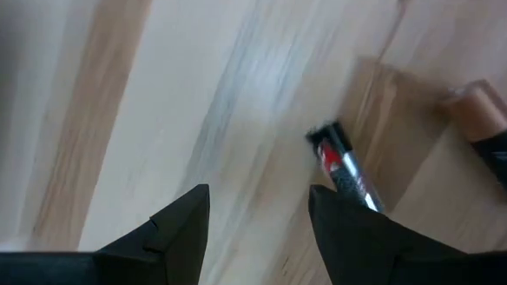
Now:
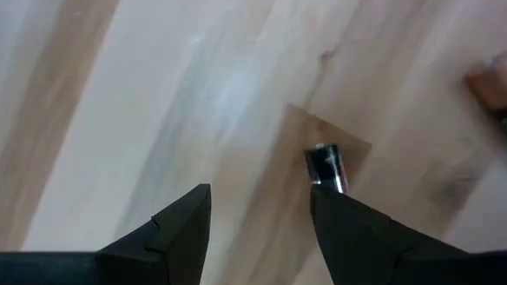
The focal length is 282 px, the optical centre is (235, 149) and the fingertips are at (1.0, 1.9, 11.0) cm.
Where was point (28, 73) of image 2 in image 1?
[79, 46]
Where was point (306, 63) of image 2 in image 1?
[381, 4]
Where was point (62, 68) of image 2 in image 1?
[112, 36]
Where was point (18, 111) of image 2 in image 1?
[73, 87]
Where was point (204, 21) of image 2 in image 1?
out of view
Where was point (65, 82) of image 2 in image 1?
[115, 52]
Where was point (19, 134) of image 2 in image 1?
[75, 110]
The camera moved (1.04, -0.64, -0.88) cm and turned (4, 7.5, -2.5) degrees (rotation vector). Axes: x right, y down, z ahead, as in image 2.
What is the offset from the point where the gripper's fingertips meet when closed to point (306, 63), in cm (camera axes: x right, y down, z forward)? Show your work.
Match in image 1: (381, 4)
Lens distortion: small
Without the rotation = (381, 4) rotated by (-4, -7.5, 2.5) degrees = (338, 40)
Parallax in x = 338 − 306 = 32 px
Pixels from centre = 338 − 235 = 103 px
Depth = (focal length × move right − pixels from centre × move ahead) / parallax = (282 × 1.04 − 103 × (-0.88)) / 32 = (293.28 − (-90.64)) / 32 = 383.92 / 32 = 12.0 cm
Right of the camera = (x − centre x) × depth / focal length = (306 − 235) × 12.0 / 282 = 3.0 cm
Down from the camera = (y − centre y) × depth / focal length = (63 − 149) × 12.0 / 282 = -3.7 cm
From the fingertips = (right, down, depth) − fingertips = (3.0, -3.7, 12.0) − (1.0, 1.9, 11.0) = (2.0, -5.6, 1.0) cm
Between the fingers? no
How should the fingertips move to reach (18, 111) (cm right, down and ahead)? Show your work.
Match in image 1: (73, 87)
Lens distortion: small
Without the rotation = (73, 87) rotated by (-4, -7.5, 2.5) degrees = (25, 94)
Parallax in y = 94 − 111 = -17 px
Pixels from centre = 94 − 149 = -55 px
Depth = (focal length × move down − pixels from centre × move ahead) / parallax = (282 × (-0.64) − (-55) × (-0.88)) / (-17) = (-180.48 − 48.4) / (-17) = -228.88 / (-17) = 13.5 cm
Right of the camera = (x − centre x) × depth / focal length = (18 − 235) × 13.5 / 282 = -10.4 cm
Down from the camera = (y − centre y) × depth / focal length = (111 − 149) × 13.5 / 282 = -1.8 cm
From the fingertips = (right, down, depth) − fingertips = (-10.4, -1.8, 13.5) − (1.0, 1.9, 11.0) = (-11.4, -3.7, 2.5) cm
Between the fingers? no
